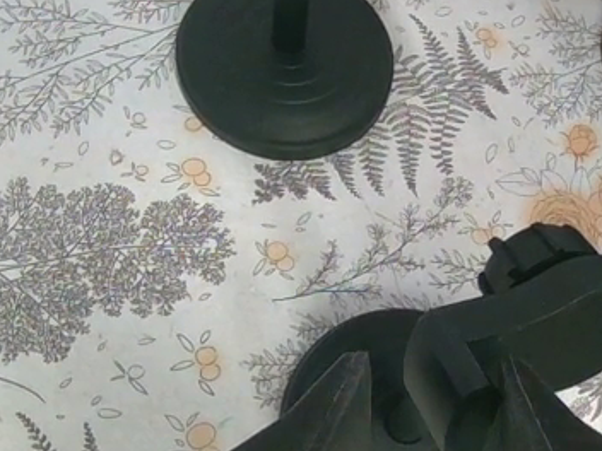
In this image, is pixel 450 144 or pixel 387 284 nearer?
pixel 387 284

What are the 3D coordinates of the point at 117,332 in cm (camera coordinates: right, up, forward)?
(-8.2, -5.0, 35.8)

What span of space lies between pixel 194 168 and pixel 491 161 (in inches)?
6.15

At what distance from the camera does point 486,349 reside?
0.138m

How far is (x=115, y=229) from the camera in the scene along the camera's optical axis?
376 mm

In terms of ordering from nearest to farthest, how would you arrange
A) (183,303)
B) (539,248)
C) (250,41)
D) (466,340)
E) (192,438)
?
(466,340) < (539,248) < (192,438) < (183,303) < (250,41)

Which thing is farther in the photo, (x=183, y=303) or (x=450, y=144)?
(x=450, y=144)

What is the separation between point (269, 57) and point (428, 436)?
0.205 m

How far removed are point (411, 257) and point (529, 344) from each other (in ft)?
0.767

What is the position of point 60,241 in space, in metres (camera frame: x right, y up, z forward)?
(-0.110, -0.009, 0.373)

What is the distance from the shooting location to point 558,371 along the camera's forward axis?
0.151 m

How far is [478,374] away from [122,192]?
0.915 ft

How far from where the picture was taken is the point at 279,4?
14.15 inches

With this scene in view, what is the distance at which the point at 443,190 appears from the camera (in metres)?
0.389

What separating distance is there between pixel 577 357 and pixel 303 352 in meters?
0.215

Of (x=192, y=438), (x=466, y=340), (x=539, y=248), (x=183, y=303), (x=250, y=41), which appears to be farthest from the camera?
(x=250, y=41)

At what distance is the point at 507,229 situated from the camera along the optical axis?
0.383 metres

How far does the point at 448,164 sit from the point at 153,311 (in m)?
0.168

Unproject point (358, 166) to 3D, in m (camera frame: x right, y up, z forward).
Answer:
(0.031, 0.031, 0.392)

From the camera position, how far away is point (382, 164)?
393 mm

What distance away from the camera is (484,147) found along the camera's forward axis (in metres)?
0.399

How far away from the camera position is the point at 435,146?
0.399m

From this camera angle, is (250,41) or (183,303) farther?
(250,41)
